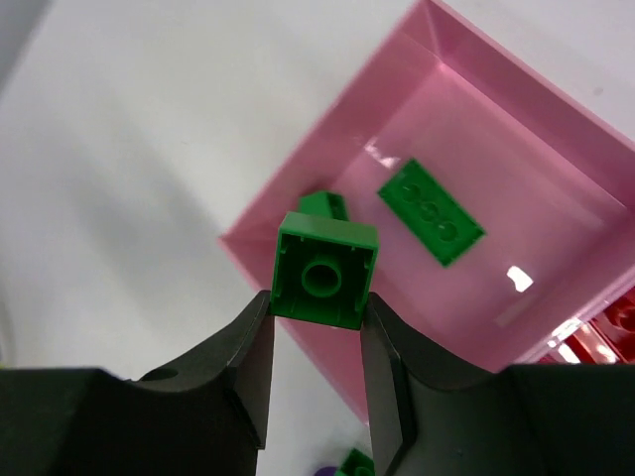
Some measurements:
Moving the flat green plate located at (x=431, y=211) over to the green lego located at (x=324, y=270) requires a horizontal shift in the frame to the left.
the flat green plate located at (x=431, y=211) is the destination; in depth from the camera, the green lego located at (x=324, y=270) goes farther
